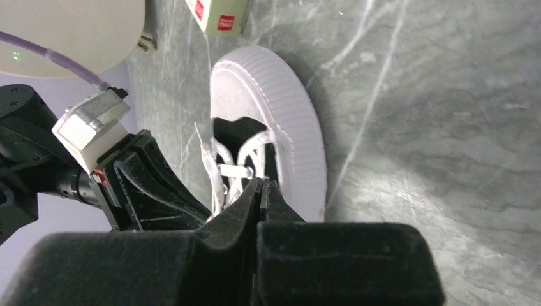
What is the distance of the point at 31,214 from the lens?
0.28 metres

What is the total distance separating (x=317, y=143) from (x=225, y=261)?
132 millimetres

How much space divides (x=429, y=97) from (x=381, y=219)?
7.2 cm

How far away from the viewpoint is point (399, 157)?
140mm

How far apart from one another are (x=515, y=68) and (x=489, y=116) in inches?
0.72

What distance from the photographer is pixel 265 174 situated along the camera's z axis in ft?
0.56

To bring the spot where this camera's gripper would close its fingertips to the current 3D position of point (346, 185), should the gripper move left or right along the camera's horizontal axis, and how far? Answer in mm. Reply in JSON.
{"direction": "right", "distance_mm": 50}

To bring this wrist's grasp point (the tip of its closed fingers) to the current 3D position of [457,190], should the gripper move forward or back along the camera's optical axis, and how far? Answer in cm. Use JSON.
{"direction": "back", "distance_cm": 2.9}

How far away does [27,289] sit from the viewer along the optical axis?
0.101 feet

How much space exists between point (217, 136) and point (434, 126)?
151 mm

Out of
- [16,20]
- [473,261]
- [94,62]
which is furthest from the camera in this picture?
[94,62]

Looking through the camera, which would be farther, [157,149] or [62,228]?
[62,228]

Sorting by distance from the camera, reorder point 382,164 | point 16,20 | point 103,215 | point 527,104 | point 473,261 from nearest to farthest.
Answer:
point 527,104 → point 473,261 → point 382,164 → point 16,20 → point 103,215

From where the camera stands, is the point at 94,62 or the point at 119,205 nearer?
the point at 119,205

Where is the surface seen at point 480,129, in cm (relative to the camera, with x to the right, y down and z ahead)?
(8.1, -0.9, 10.9)

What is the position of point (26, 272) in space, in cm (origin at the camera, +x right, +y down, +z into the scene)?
(-2.9, 1.4, 3.2)

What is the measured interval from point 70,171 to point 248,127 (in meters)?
0.22

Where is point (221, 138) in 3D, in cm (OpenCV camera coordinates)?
(-4.1, -1.0, 21.3)

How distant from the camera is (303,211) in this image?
17.7cm

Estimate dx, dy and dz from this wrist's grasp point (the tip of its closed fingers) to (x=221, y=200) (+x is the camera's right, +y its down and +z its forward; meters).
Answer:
(-0.036, 0.020, 0.067)

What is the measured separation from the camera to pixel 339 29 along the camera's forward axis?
0.502 feet

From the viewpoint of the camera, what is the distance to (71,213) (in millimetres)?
700

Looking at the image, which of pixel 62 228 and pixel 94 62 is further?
pixel 62 228

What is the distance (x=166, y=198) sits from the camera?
0.28 meters

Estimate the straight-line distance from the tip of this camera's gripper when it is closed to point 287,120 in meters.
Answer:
0.04

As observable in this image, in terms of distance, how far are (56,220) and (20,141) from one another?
568 mm

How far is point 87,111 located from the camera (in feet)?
0.71
